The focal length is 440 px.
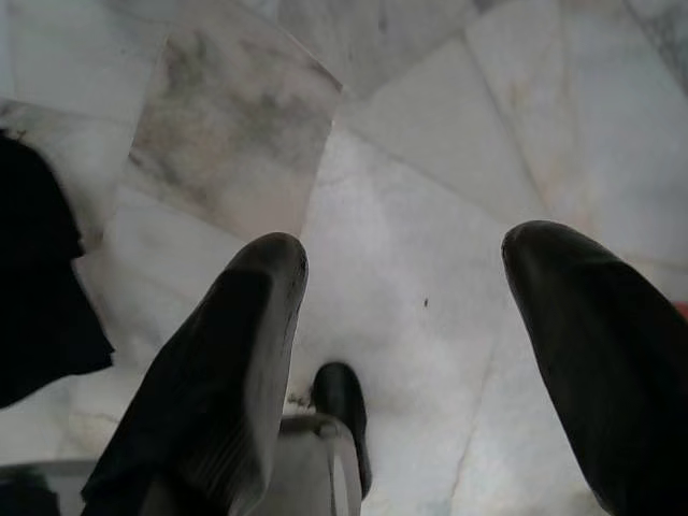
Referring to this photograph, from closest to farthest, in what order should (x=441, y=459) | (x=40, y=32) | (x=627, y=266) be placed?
(x=627, y=266) < (x=441, y=459) < (x=40, y=32)

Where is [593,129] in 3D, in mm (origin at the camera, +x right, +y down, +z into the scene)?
(361, -176, 623)

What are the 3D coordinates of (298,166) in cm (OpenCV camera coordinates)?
(-6.8, -12.8, 65.2)

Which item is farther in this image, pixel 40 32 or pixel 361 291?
pixel 40 32

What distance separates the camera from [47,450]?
65.9cm

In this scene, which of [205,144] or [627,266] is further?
[205,144]

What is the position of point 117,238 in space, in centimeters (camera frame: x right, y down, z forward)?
(-35.2, -2.0, 67.3)

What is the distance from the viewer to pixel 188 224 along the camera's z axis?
662mm

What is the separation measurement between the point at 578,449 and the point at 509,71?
675 millimetres

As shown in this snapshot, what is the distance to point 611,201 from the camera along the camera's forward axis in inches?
24.12

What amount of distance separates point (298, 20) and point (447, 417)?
63.5 centimetres

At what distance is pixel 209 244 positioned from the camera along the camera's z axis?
2.151 ft

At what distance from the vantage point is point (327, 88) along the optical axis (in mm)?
658

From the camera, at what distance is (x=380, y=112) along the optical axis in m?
0.649

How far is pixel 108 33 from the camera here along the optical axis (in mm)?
732

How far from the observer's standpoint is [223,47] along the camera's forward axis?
683 millimetres

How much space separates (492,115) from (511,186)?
10.9cm

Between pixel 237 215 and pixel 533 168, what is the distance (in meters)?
0.441

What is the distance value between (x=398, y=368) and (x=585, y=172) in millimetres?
388

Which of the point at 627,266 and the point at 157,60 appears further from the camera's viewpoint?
the point at 157,60

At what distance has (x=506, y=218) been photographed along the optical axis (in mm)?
622

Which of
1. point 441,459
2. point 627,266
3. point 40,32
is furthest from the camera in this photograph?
point 40,32
